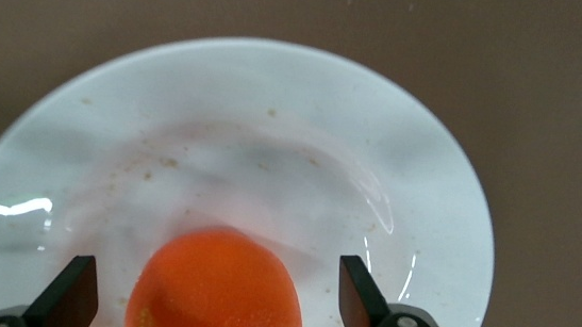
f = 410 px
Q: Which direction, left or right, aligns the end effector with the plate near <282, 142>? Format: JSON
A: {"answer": "right"}
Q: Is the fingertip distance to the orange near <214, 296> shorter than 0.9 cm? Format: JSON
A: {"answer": false}
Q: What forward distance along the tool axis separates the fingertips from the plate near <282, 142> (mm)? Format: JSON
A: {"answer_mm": 13}
